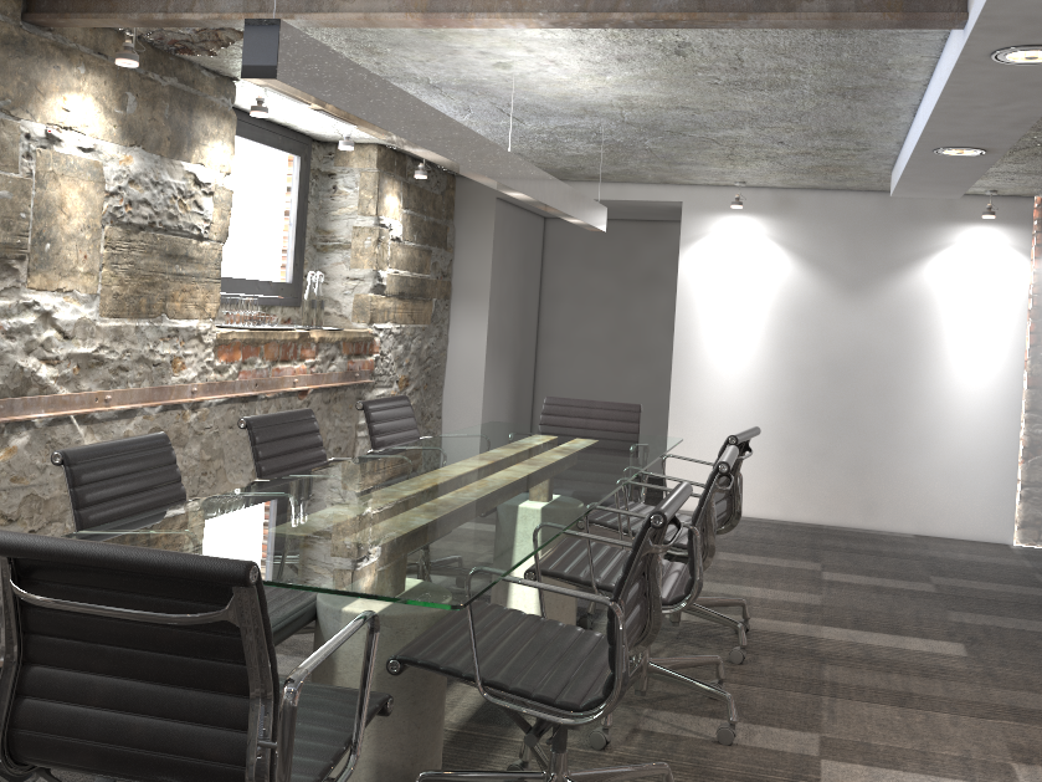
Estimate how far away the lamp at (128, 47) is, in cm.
377.8
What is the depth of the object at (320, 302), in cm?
583.2
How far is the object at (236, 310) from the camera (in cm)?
514.5
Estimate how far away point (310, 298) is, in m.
5.70
